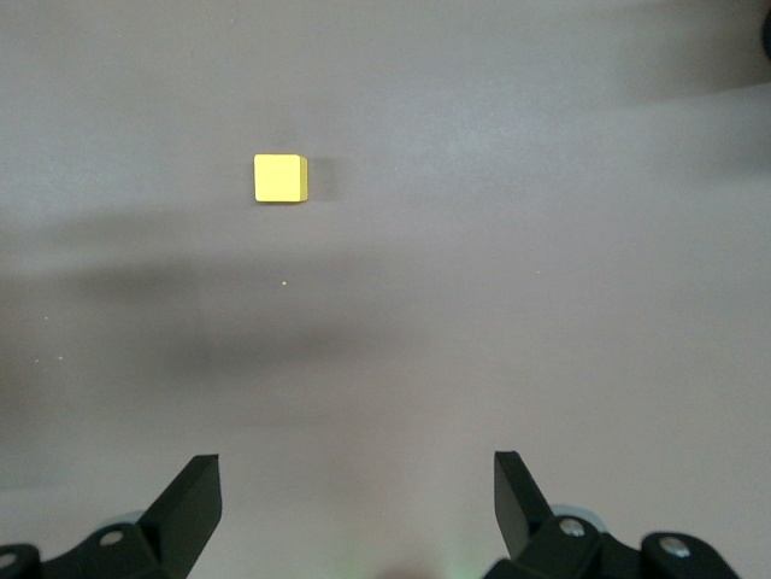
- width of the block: 57mm
